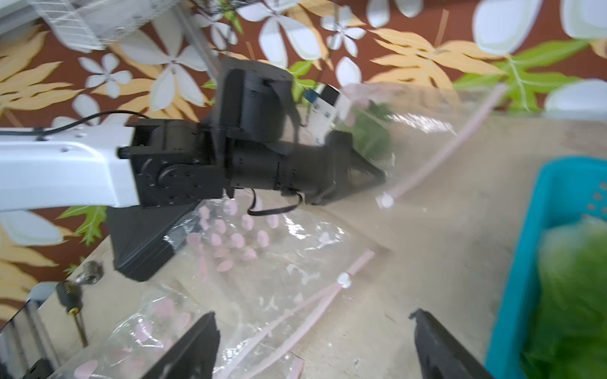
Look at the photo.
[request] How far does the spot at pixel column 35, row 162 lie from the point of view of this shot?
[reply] 196 mm
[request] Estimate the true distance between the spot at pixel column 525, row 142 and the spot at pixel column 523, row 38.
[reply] 155 mm
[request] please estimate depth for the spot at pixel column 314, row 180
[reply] 289 mm
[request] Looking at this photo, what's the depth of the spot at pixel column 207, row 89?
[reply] 853 mm
